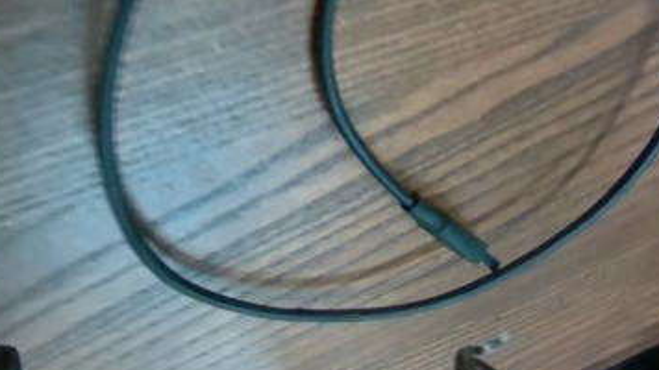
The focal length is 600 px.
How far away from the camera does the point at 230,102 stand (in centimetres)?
15.1

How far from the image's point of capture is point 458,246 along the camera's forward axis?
20.5 cm

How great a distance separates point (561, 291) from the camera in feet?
0.877

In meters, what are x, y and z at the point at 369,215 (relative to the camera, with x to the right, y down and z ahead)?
(0.012, 0.010, 0.194)

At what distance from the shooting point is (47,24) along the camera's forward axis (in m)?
0.122

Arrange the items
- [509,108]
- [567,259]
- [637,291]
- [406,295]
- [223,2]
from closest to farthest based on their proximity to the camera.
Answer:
[223,2] < [509,108] < [406,295] < [567,259] < [637,291]

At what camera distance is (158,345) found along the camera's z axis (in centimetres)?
18.8

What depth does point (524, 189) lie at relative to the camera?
0.218 metres

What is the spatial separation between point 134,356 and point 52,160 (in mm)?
78

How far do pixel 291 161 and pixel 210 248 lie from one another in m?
0.035

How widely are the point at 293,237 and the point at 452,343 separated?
4.14 inches

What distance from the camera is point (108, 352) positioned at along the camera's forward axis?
7.15 inches

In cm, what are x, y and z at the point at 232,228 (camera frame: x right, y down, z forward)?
(-2.9, 1.3, 17.4)

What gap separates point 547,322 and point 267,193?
0.163 metres

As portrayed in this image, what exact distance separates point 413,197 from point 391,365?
8.7 centimetres

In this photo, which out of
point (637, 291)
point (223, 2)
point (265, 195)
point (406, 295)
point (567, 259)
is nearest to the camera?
point (223, 2)

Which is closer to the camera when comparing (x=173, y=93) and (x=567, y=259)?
(x=173, y=93)

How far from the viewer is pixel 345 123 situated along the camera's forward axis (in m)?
0.166

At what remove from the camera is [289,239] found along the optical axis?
18.6 cm

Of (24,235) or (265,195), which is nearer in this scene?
(24,235)

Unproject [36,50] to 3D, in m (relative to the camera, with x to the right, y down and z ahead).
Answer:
(-0.064, -0.029, 0.123)

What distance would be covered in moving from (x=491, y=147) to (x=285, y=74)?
0.079 metres

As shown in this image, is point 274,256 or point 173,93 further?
point 274,256
